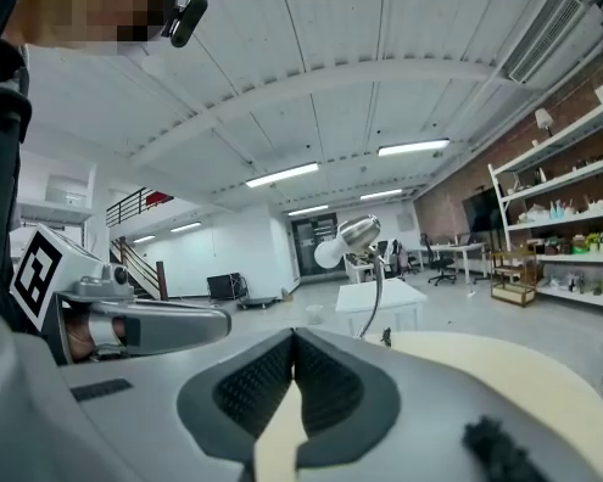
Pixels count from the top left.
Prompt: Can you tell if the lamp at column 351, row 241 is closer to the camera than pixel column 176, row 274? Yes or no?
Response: Yes.

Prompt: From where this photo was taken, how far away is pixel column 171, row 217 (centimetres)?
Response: Close to 426.7 cm.

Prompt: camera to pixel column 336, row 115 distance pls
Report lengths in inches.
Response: Looks like 87.3 in.

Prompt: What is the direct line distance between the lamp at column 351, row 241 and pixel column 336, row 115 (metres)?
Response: My estimate is 2.615 m.

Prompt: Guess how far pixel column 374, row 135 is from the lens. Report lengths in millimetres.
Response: Estimated at 2814 mm.

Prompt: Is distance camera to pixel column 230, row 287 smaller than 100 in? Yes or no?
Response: No.

